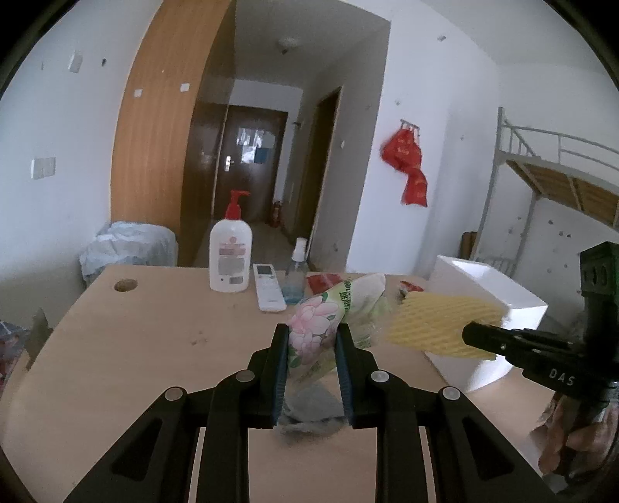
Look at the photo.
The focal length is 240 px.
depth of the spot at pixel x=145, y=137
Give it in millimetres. 1108
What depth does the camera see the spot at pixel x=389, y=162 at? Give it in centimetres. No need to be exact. 156
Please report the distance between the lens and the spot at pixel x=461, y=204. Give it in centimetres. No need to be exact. 197
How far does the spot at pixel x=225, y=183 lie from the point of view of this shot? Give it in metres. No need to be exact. 3.59
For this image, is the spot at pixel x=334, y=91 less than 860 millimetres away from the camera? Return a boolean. false
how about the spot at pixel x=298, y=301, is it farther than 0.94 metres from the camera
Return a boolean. false
